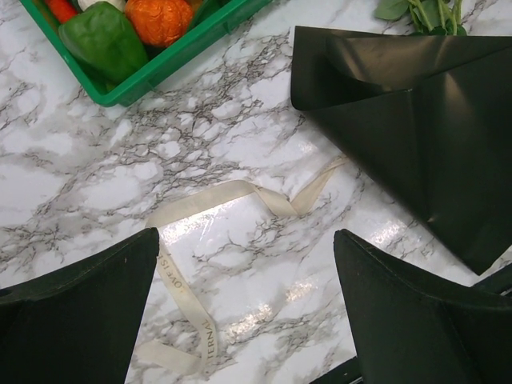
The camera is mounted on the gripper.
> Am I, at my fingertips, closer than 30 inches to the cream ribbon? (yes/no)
Yes
